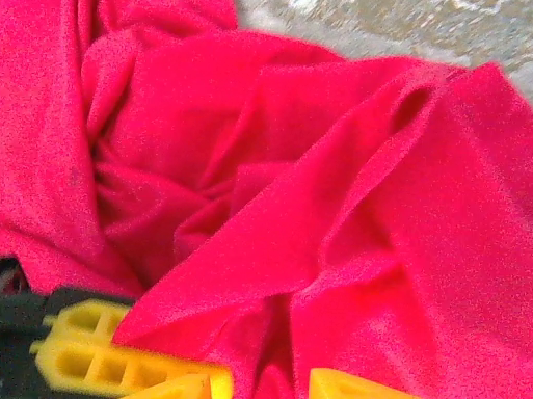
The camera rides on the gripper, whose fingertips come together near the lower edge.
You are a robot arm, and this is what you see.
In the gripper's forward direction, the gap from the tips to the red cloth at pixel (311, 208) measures 5 centimetres.
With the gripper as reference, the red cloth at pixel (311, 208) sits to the right.
